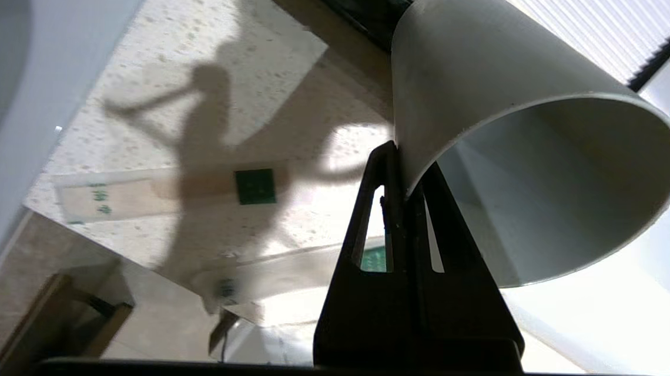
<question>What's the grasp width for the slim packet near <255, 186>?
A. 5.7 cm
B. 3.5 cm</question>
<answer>B</answer>
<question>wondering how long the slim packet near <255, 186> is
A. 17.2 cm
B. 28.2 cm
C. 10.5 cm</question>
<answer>A</answer>
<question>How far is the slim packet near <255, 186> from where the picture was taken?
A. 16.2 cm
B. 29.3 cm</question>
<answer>B</answer>
